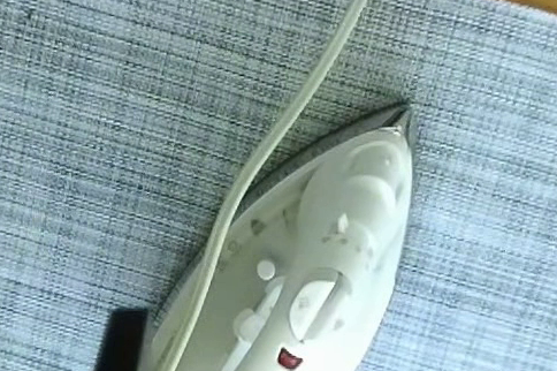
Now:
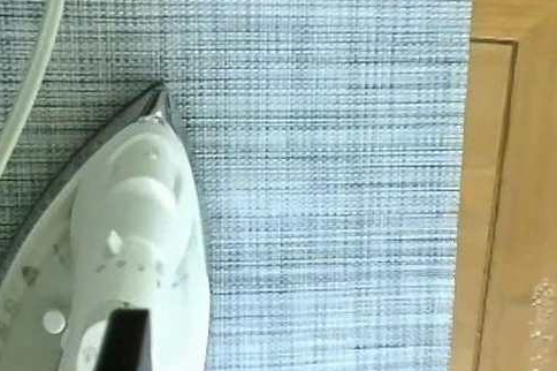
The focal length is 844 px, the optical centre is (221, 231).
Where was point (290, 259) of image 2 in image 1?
[467, 281]
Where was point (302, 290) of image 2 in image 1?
[468, 311]
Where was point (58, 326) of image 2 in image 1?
[268, 274]
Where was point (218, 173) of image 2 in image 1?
[429, 190]
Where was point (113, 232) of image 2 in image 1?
[343, 214]
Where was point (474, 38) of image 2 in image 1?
out of view
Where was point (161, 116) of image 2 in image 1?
[401, 131]
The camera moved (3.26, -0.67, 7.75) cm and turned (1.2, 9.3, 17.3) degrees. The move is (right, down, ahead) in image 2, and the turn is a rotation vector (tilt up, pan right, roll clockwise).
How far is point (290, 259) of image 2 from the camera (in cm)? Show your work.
In image 1: (467, 281)
Lens distortion: small
Corrected for the turn = (467, 281) rotated by (-1.2, -9.3, -17.3) degrees = (332, 244)
Shift in x = 332 - 290 = 42 px
Pixels from centre = 332 - 221 = 111 px
Depth = (focal length * move right - pixels from centre * move ahead) / shift = (844 * 3.26 - 111 * 7.75) / 42 = (2751.44 - 860.25) / 42 = 1891.19 / 42 = 45.0 cm
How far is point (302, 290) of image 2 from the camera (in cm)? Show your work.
In image 1: (468, 311)
Lens distortion: small
Corrected for the turn = (468, 311) rotated by (-1.2, -9.3, -17.3) degrees = (342, 271)
Shift in x = 342 - 302 = 40 px
Pixels from centre = 342 - 221 = 121 px
Depth = (focal length * move right - pixels from centre * move ahead) / shift = (844 * 3.26 - 121 * 7.75) / 40 = (2751.44 - 937.75) / 40 = 1813.69 / 40 = 45.3 cm
